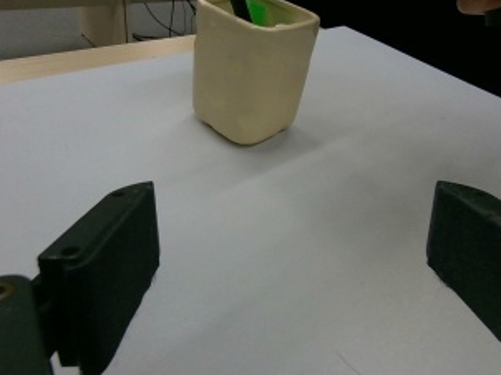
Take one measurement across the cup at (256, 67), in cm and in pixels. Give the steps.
Physical size ≈ 9.8 cm
Edges: (195, 64), (307, 70)
Size in the image = √((307 - 195)² + (70 - 64)²) = 112 px
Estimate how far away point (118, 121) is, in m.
0.329
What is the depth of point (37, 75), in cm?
40.5
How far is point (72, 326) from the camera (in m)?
0.066
